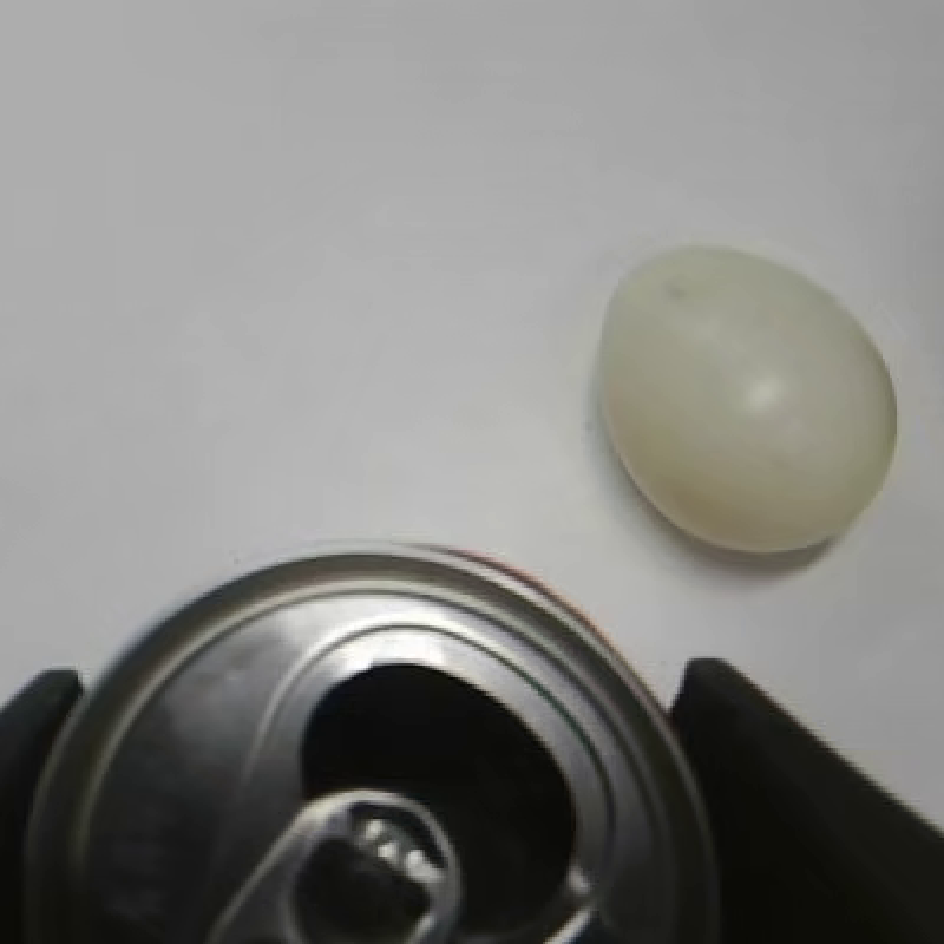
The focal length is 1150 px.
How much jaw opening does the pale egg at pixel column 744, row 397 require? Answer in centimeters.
Approx. 4.6 centimeters.
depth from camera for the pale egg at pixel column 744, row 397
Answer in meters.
Approx. 0.172 meters.
